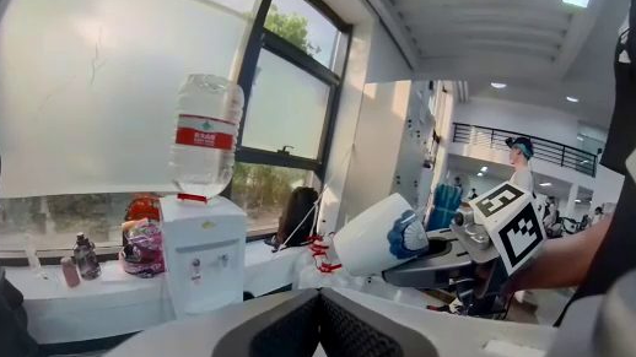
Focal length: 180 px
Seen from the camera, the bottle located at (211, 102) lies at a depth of 53.7 cm.
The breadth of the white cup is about 7.1 cm.
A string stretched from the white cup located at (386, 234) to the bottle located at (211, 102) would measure 66.3 cm.
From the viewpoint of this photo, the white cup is 18.4 cm away.
